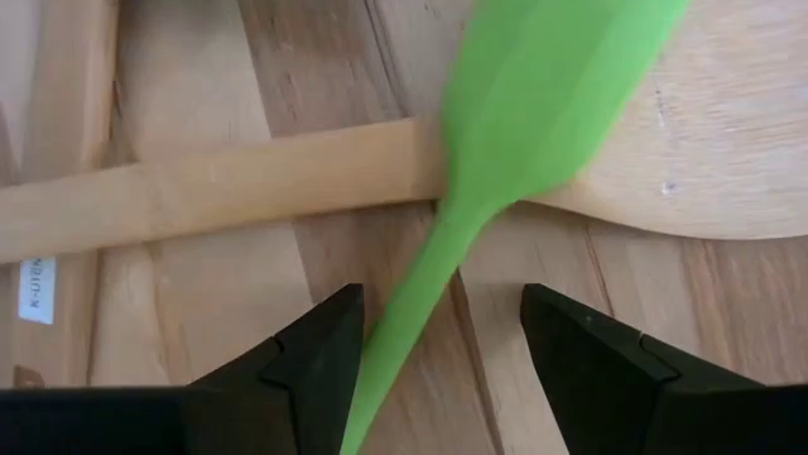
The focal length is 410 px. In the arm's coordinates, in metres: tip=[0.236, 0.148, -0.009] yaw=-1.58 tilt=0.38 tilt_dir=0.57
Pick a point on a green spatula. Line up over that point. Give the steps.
Green spatula: pixel (559, 54)
Spot straight below the gripper: (455, 292)
Offset right in the picture ~ 0.024 m
Offset up in the picture ~ 0.056 m
Picture right, in the arm's axes = (cos(yaw), sin(yaw)) = (cos(-1.58), sin(-1.58)) = (-0.009, -1.000)
Picture up, in the arm's axes = (-sin(yaw), cos(yaw)) = (1.000, -0.009)
Move = offset right * picture right + offset up * picture up = 0.024 * (-0.009, -1.000) + 0.056 * (1.000, -0.009) = (0.056, -0.025) m
Target = tip + move = (0.236, 0.148) + (0.056, -0.025) = (0.292, 0.123) m
Distance to move = sqrt(0.056**2 + (-0.025)**2) = 0.061 m
Lined up before the move (within 0.02 m)? 0.061 >= 0.02, so no
